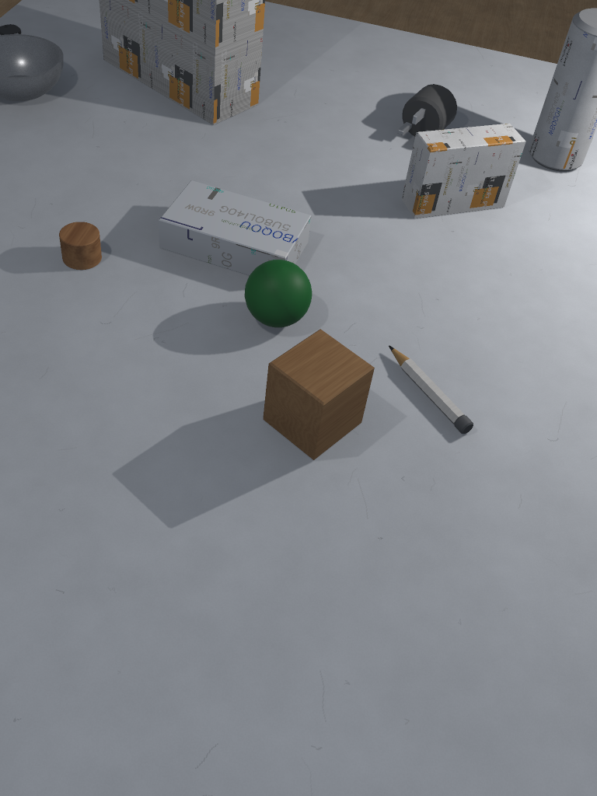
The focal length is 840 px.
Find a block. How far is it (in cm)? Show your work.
Location: (316, 392)
Edges: (281, 434), (349, 350)
Apparent span = √((349 - 281)² + (434 - 350)²) = 108 px
Actual span ≈ 7.0 cm
Depth = focal length · actual span / apparent span = 840 · 7.0 / 108 = 54.4 cm
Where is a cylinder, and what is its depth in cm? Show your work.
Location: (80, 246)
Edges: (77, 221), (83, 269)
Apparent span = √((83 - 77)² + (269 - 221)²) = 48 px
Actual span ≈ 3.7 cm
Depth = focal length · actual span / apparent span = 840 · 3.7 / 48 = 64.8 cm
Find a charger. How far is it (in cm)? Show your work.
Location: (428, 110)
Edges: (403, 114), (456, 102)
Apparent span = √((456 - 403)² + (114 - 102)²) = 54 px
Actual span ≈ 5.1 cm
Depth = focal length · actual span / apparent span = 840 · 5.1 / 54 = 79.3 cm
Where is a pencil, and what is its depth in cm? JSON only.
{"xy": [434, 392], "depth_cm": 57.5}
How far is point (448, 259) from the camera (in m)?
0.691
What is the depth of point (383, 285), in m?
0.660
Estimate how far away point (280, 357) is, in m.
0.518
